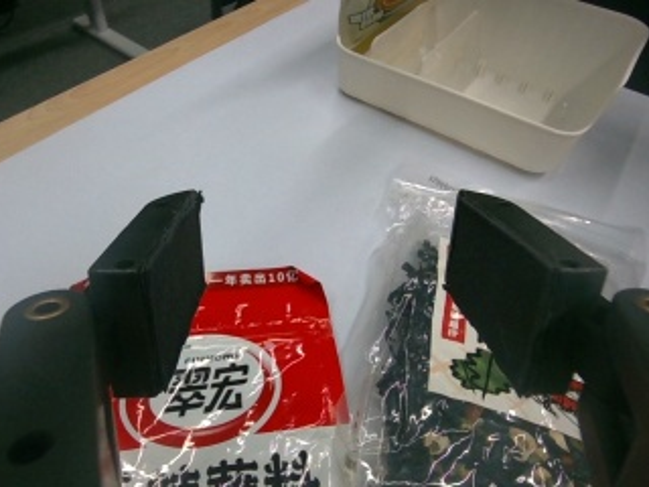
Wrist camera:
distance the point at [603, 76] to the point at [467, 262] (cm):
41
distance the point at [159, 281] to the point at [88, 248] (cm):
25
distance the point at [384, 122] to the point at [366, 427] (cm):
28
